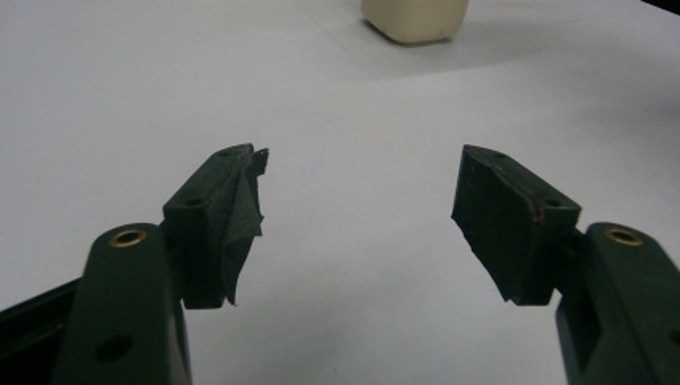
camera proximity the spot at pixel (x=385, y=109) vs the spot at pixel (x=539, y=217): The spot at pixel (x=539, y=217)
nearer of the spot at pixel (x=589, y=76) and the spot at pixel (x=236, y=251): The spot at pixel (x=236, y=251)
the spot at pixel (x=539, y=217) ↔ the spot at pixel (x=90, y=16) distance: 14.7 inches
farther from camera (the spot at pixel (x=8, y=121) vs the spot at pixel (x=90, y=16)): The spot at pixel (x=90, y=16)
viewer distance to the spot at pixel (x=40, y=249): 5.6 inches
